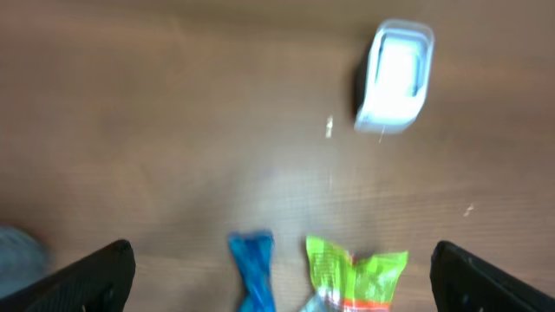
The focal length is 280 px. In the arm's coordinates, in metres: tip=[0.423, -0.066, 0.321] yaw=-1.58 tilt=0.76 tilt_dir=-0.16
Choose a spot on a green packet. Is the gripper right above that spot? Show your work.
Green packet: at (353, 285)
Going straight down, the gripper lands at: (246, 244)
Offset right in the image: about 0.135 m
Offset up in the image: about -0.049 m
Image right, in the arm's axes = (cos(yaw), sin(yaw)) = (cos(-1.58), sin(-1.58)) = (-0.009, -1.000)
Image up, in the arm's axes = (-sin(yaw), cos(yaw)) = (1.000, -0.009)
Move = offset right * image right + offset up * image up = 0.135 * (-0.009, -1.000) + (-0.049) * (1.000, -0.009) = (-0.050, -0.135) m
Goal = tip + move = (0.423, -0.066) + (-0.050, -0.135) = (0.373, -0.201) m
Length of the move = sqrt((-0.050)^2 + (-0.135)^2) = 0.144 m
Lined up (within 0.02 m)? 0.144 >= 0.02, so no
